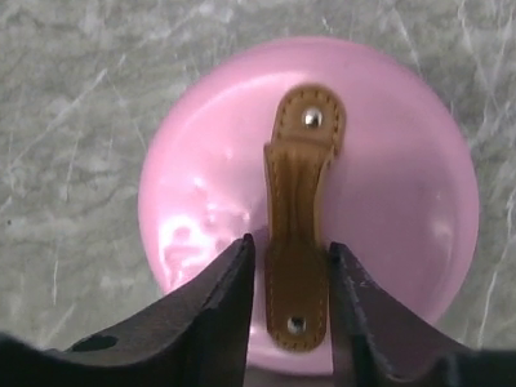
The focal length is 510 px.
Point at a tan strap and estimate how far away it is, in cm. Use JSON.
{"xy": [302, 176], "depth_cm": 13.9}
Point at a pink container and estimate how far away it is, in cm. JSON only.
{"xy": [404, 201], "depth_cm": 14.9}
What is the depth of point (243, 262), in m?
0.124
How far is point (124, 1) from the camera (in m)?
0.301
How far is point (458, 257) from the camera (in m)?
0.154
